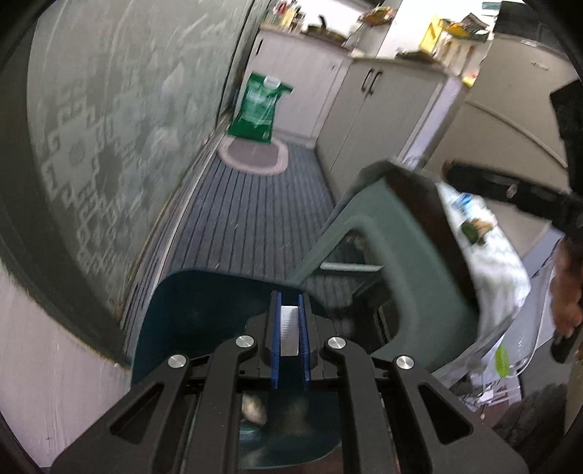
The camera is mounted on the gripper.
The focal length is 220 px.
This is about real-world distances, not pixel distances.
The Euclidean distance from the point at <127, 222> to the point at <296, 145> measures 132 centimeters.
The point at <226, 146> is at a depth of 109 centimeters.
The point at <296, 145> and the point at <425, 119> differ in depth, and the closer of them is the point at <425, 119>.
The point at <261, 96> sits 111 centimeters from the camera.
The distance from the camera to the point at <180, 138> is 48 centimeters.
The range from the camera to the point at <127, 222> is 31 centimeters.
